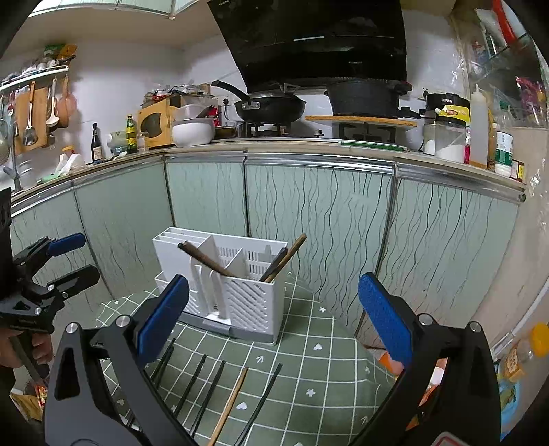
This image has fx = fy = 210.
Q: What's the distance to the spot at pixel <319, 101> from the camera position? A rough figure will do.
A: 39 inches.
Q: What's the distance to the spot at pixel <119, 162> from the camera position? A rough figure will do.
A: 26 inches.
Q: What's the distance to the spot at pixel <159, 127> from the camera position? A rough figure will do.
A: 40 inches.
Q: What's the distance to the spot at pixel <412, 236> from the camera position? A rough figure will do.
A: 18 inches.
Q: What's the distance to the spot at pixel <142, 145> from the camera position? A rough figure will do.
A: 41 inches.
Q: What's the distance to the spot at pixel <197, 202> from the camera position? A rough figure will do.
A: 32 inches.
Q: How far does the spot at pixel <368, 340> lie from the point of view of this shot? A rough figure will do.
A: 26 inches.
